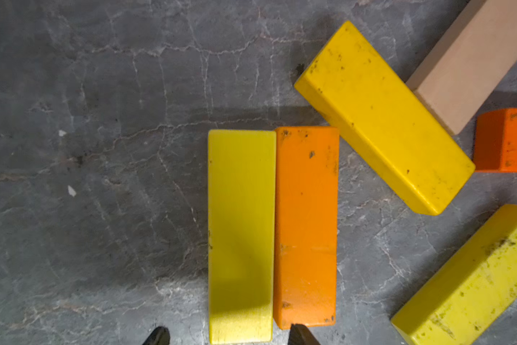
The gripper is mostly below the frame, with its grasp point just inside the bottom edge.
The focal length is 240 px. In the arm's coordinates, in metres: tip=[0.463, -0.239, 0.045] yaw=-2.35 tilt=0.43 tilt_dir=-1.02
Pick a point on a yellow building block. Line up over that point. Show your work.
Yellow building block: at (512, 248)
Going straight down, the gripper lands at: (226, 324)
Error right in the image ≈ 0.144 m
Error up in the image ≈ 0.030 m
Image right, in the arm's axes = (cos(yaw), sin(yaw)) = (cos(-2.35), sin(-2.35)) = (-0.703, -0.711)
Image up, in the arm's axes = (-sin(yaw), cos(yaw)) = (0.711, -0.703)
Move = error right × image right + error up × image up = 0.144 × (-0.703, -0.711) + 0.030 × (0.711, -0.703) = (-0.080, -0.123) m
Goal = tip + move = (0.463, -0.239) + (-0.080, -0.123) = (0.383, -0.362) m
Length of the move = √((-0.080)² + (-0.123)²) = 0.147 m
Lined up before moving (within 0.02 m)? 0.147 ≥ 0.02, so no
